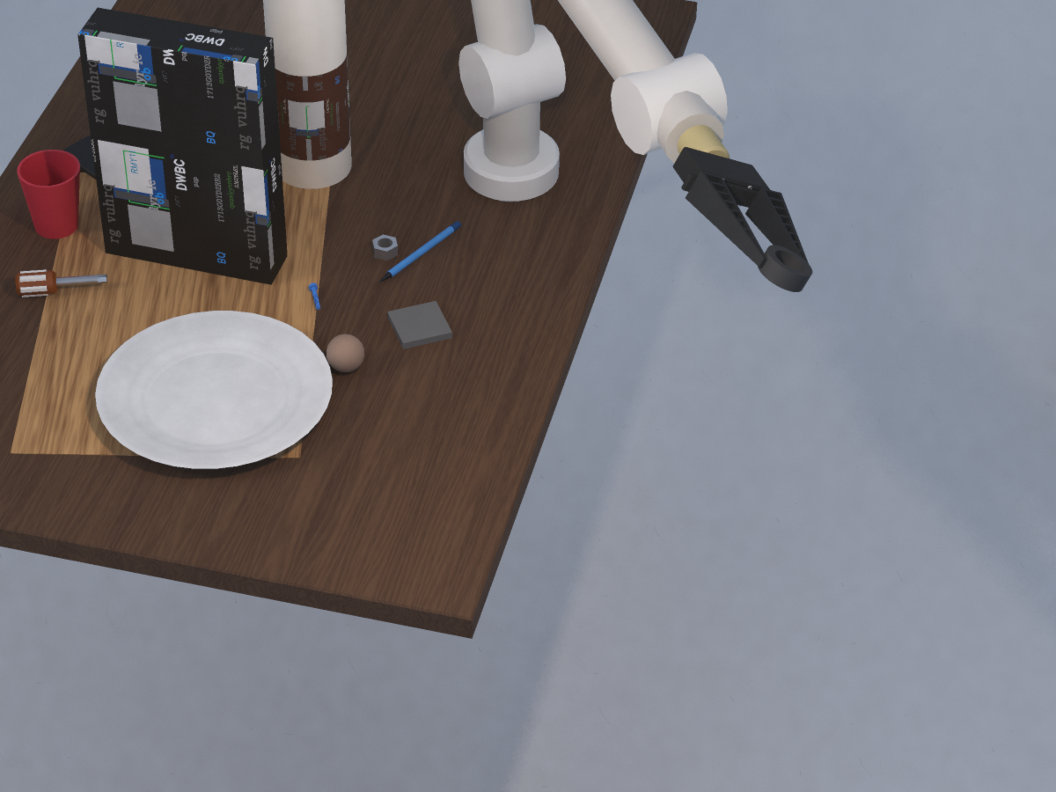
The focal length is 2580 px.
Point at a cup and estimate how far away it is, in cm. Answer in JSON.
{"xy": [51, 191], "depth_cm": 279.6}
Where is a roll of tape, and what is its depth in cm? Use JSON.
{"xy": [786, 268], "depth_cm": 241.1}
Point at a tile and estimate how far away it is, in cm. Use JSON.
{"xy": [420, 325], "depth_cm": 274.0}
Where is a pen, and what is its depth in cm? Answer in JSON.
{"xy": [421, 251], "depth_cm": 283.3}
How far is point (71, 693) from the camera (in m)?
3.381
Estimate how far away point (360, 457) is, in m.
2.601
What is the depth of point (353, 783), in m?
3.275
